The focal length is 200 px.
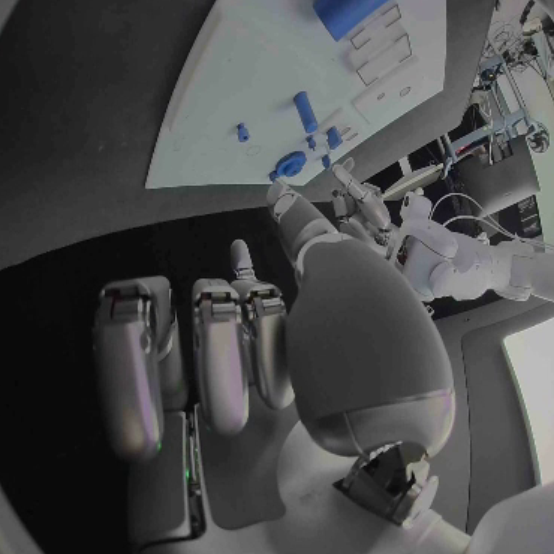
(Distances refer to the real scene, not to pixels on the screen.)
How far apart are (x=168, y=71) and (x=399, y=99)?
33.5 cm

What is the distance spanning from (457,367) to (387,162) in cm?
209.2

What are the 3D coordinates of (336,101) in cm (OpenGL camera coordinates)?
(7.8, 19.3, -22.6)

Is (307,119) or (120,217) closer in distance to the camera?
(307,119)

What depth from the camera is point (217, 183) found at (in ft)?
1.07

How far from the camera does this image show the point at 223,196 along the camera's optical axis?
15.67 inches

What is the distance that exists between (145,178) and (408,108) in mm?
463

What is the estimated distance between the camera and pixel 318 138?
0.31 metres

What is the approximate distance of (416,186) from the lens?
1.56 m

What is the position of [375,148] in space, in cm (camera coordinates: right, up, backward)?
(25.9, 27.4, -45.3)

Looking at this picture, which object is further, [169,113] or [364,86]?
[364,86]

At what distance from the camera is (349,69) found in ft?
0.58

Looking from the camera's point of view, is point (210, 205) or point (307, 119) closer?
point (307, 119)

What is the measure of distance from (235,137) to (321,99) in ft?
0.38

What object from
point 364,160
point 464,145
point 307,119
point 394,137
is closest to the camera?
point 307,119

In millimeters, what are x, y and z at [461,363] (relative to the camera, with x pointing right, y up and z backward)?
(1954, -795, -1526)

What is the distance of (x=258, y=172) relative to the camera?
1.170 ft

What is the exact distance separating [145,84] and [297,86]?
0.487 ft

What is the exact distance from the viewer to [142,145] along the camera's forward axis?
0.18 meters

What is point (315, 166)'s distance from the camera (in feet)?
1.41

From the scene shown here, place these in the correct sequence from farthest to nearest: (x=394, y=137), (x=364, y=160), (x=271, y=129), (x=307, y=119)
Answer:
(x=364, y=160) → (x=394, y=137) → (x=271, y=129) → (x=307, y=119)

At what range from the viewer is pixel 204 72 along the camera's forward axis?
0.399 ft

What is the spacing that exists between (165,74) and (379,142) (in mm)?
485
